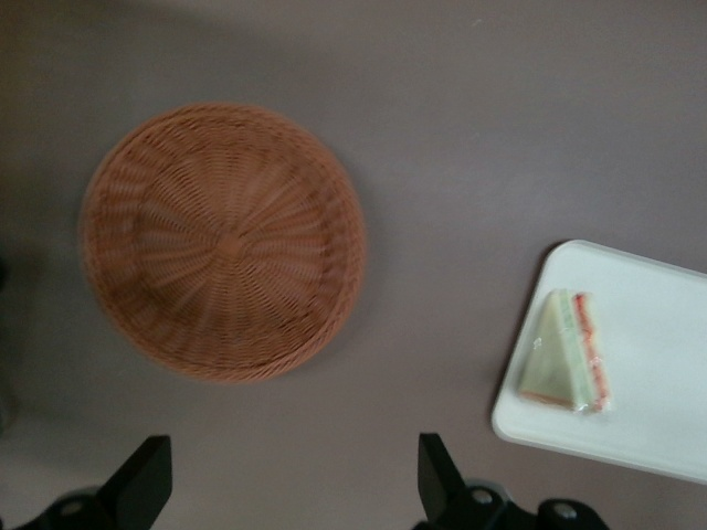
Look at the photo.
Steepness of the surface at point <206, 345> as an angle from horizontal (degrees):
49
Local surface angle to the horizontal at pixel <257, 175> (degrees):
4
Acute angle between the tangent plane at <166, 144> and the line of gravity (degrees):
28
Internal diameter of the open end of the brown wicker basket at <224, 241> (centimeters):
27.4
